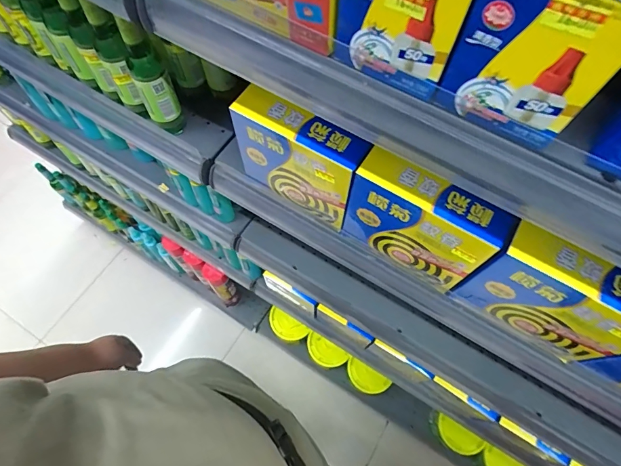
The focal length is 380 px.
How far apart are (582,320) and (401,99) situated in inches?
9.56

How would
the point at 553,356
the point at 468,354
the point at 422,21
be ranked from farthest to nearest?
the point at 468,354 → the point at 553,356 → the point at 422,21

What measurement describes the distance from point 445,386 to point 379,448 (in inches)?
25.99

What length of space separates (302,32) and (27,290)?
1724 mm

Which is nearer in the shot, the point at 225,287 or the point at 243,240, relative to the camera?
the point at 243,240

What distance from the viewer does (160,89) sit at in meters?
0.429

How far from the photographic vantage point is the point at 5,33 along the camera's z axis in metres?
0.505

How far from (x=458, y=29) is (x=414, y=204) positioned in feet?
0.528

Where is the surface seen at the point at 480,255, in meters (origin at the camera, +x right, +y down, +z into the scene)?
(0.145, 0.019, 0.327)

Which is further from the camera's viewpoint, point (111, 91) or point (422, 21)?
point (111, 91)

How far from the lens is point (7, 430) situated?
0.683 feet

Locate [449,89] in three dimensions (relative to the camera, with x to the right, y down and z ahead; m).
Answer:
(0.077, -0.079, 0.210)

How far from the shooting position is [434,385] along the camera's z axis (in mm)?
783

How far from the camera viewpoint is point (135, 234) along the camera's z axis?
3.903 feet

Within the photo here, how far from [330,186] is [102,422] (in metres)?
0.262

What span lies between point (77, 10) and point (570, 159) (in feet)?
1.526

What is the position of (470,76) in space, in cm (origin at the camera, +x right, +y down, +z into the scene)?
(8.2, -8.1, 19.6)

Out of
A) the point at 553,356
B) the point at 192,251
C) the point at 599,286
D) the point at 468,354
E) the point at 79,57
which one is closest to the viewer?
the point at 599,286

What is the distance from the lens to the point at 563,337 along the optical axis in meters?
0.356

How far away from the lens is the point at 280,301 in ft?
3.156

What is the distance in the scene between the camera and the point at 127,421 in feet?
0.876

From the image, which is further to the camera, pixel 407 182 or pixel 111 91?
pixel 111 91

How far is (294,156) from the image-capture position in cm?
36.0
